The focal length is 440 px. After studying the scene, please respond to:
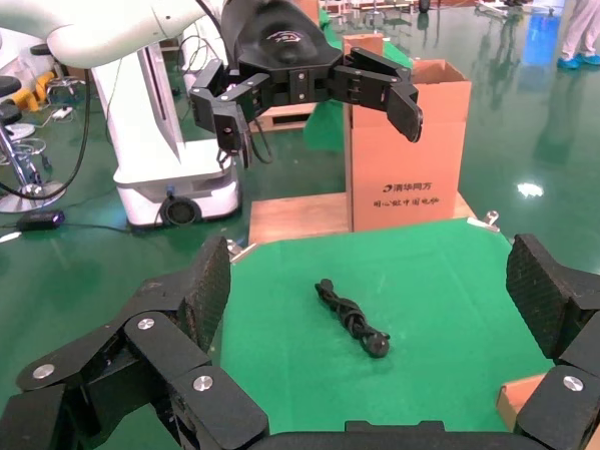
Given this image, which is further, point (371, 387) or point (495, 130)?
point (495, 130)

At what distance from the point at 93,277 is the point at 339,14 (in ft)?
14.703

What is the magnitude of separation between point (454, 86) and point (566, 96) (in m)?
2.538

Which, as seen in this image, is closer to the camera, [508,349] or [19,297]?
[508,349]

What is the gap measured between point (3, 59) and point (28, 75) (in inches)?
10.20

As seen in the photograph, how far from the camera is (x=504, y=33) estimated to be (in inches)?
193.64

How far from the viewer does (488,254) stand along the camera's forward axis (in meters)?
0.871

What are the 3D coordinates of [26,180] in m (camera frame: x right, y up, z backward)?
(-1.595, 0.258, -2.722)

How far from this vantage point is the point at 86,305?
1935mm

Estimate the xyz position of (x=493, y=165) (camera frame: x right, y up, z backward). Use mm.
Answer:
(1136, 347, -2462)

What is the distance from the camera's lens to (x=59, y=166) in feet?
10.114

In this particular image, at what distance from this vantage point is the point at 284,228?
7.024 feet

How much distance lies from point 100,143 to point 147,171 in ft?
4.854

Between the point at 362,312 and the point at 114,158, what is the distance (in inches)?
113.28

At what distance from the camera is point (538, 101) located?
10.526 ft

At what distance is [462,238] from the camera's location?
3.029 feet

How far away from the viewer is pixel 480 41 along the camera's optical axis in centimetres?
472.5

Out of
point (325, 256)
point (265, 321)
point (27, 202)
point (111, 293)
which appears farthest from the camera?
point (27, 202)

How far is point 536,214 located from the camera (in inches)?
80.29

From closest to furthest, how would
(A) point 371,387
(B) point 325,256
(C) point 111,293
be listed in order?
(A) point 371,387 → (B) point 325,256 → (C) point 111,293

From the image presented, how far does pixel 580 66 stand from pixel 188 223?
381.7cm

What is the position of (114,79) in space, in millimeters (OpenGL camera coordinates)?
(-809, 640, -2010)

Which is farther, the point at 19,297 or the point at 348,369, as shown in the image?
the point at 19,297
